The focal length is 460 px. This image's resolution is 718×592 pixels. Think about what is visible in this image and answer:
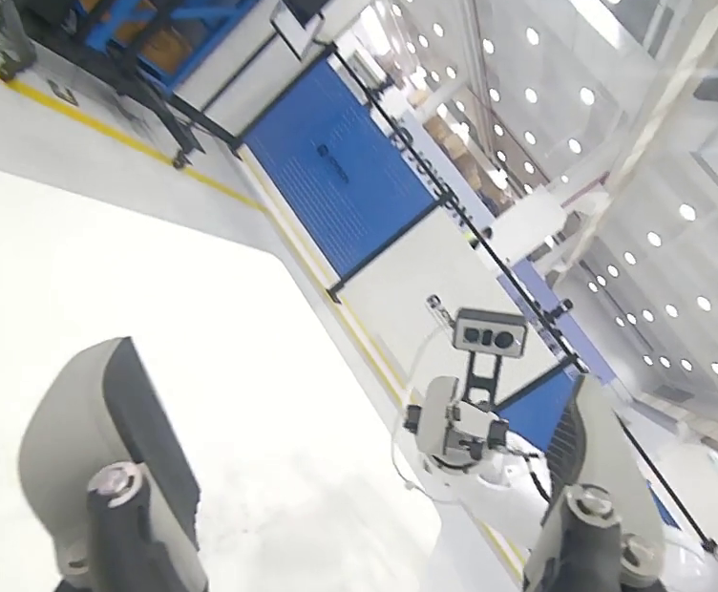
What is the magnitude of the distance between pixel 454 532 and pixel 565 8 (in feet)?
15.42

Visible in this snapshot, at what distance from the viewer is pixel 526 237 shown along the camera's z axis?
5.33 metres

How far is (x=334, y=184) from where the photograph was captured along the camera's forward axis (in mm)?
3645

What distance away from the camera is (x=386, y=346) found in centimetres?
345.8

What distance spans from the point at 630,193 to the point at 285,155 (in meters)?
4.16

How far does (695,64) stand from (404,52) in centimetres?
352.6

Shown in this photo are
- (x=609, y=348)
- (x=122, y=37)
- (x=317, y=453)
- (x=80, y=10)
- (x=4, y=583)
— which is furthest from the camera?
(x=609, y=348)

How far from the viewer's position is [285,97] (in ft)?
12.48

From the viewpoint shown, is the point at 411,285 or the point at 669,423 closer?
the point at 411,285

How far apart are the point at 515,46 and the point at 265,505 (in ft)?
20.72

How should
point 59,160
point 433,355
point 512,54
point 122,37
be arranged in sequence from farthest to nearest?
point 512,54 > point 433,355 > point 122,37 > point 59,160

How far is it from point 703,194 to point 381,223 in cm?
342.4

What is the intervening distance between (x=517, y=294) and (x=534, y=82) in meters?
3.56

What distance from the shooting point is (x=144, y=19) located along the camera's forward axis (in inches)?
105.95

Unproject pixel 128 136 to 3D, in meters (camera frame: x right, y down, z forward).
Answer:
(-1.186, -0.818, 2.478)

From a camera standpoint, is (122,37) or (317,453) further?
(122,37)

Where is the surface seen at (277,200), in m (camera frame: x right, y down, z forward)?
(-0.649, -0.755, 3.804)

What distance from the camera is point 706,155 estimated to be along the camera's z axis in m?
4.20

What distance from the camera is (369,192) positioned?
3.55 meters

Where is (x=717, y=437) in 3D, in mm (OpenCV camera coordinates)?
(4621, 1780, 5419)

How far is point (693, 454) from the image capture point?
5153 mm

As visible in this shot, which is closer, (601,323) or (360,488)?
(360,488)

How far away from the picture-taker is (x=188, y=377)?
0.45m
